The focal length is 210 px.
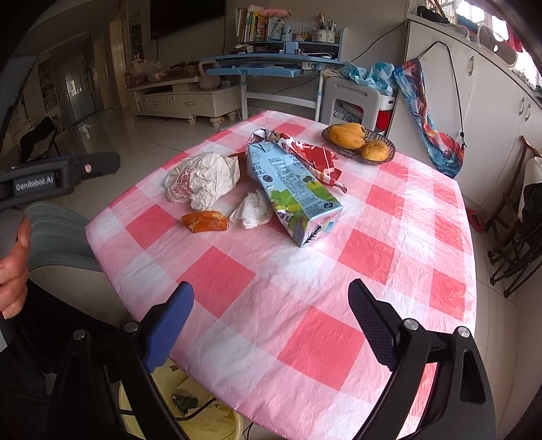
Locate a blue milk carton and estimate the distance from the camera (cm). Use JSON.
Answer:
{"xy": [295, 189], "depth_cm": 21.4}

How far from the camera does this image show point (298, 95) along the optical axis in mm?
1262

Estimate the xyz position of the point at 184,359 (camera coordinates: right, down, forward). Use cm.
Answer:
(-6.8, 10.4, 13.0)

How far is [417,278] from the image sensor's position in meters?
0.180

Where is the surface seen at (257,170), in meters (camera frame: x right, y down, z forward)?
(-0.014, -0.061, 0.218)

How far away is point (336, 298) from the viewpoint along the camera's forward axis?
0.172 m

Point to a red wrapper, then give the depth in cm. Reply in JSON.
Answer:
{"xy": [312, 152], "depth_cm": 28.9}

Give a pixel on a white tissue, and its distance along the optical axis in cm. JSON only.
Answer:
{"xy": [252, 210], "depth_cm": 21.8}

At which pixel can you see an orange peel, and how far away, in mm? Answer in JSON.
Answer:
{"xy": [205, 221], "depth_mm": 209}

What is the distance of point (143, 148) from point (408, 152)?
1.841m

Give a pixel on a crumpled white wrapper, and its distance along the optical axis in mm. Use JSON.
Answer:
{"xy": [203, 179], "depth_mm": 223}

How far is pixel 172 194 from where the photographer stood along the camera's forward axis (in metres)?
0.241

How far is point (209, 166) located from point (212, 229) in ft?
0.244

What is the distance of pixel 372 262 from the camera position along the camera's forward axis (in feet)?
0.648

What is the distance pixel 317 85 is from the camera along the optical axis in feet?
3.821

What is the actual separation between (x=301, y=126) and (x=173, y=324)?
446 mm

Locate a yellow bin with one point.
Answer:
(190, 406)

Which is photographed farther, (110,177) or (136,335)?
(110,177)

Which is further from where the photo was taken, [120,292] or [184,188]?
[184,188]

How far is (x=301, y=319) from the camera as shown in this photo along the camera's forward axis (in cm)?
15.9

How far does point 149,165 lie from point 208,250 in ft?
4.146

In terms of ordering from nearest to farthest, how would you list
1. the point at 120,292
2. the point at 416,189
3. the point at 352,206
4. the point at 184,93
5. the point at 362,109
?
the point at 120,292 → the point at 352,206 → the point at 416,189 → the point at 362,109 → the point at 184,93

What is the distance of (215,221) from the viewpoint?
0.679ft
